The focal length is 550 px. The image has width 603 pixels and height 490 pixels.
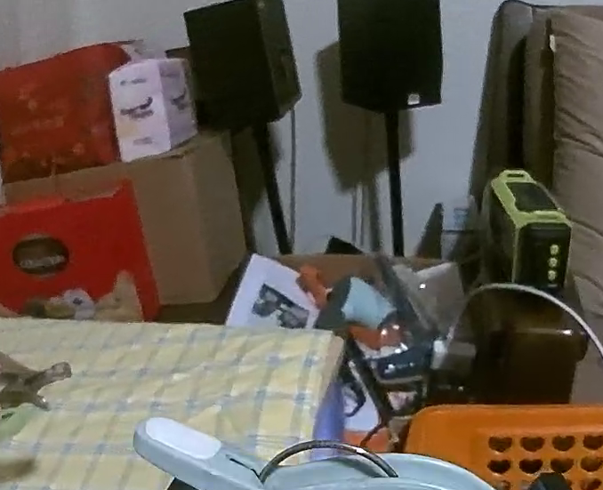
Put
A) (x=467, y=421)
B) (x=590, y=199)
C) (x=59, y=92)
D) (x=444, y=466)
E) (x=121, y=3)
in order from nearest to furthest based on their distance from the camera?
(x=444, y=466) → (x=467, y=421) → (x=590, y=199) → (x=59, y=92) → (x=121, y=3)

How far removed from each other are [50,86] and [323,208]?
0.671 m

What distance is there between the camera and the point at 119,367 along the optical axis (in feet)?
1.479

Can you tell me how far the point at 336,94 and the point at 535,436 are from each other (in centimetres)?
92.9

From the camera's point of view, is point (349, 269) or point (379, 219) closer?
point (349, 269)

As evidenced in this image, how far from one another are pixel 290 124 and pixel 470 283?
1.909 ft

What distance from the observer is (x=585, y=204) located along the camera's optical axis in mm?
769

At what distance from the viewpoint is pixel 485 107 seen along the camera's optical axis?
110.6 centimetres

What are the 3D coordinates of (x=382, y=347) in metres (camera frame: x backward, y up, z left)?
(-0.729, -0.138, -0.110)

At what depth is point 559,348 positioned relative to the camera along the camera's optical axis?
1.460ft

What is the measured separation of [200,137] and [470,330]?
0.614 m

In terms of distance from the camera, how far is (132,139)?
35.09 inches

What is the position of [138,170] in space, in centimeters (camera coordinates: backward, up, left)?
(-85.5, 12.5, 26.3)

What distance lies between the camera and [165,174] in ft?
2.811

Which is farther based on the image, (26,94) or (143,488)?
(26,94)

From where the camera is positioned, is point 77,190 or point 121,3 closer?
point 77,190

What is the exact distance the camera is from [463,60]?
1080mm

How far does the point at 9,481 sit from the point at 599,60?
3.167 ft

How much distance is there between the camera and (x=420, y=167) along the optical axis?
3.889ft

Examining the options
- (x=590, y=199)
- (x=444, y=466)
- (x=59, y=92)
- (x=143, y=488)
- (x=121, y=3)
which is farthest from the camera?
(x=121, y=3)

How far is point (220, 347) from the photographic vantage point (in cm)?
46.0

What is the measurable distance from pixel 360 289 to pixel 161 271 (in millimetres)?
347

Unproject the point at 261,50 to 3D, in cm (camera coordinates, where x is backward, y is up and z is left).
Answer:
(-85.5, 31.8, 7.0)
